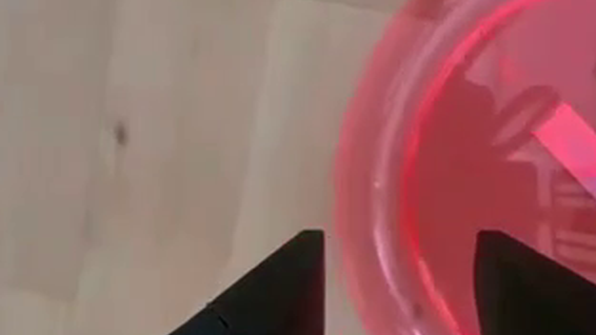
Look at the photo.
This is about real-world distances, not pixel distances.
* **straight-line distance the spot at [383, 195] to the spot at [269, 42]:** 5.4 cm.
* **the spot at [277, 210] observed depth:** 18.0 cm.
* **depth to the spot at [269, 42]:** 17.6 cm.
